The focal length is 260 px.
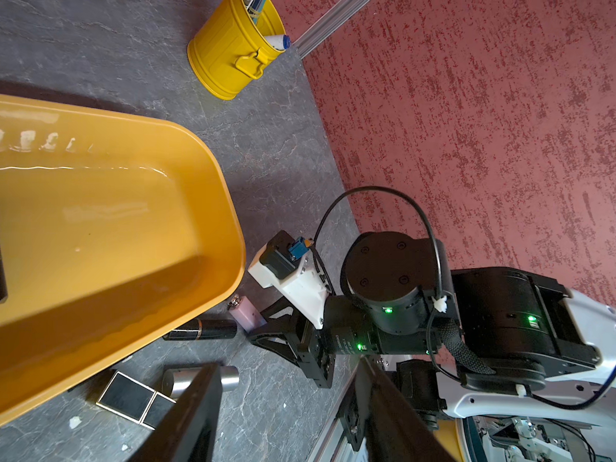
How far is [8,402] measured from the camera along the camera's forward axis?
123 mm

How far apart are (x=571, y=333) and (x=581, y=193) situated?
510 mm

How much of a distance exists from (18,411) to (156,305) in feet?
0.396

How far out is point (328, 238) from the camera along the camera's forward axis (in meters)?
0.575

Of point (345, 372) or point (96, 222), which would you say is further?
point (345, 372)

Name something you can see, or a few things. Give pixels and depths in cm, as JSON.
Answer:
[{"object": "black-and-gold square lipstick", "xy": [131, 395], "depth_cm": 19.2}]

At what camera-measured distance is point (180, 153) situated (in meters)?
0.261

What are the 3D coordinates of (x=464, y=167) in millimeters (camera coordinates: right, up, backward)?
(370, 143, -649)

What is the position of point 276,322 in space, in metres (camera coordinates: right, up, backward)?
(-0.038, -0.098, -0.297)

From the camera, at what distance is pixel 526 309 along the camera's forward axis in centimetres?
21.7

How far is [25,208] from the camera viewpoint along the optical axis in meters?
0.179

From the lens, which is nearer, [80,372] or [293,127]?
[80,372]

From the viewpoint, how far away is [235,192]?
37.6 cm

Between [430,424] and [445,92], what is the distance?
0.638 metres

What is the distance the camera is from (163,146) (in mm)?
248

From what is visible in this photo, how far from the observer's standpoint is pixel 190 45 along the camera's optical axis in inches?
14.29

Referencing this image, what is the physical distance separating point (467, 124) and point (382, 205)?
10.21 inches
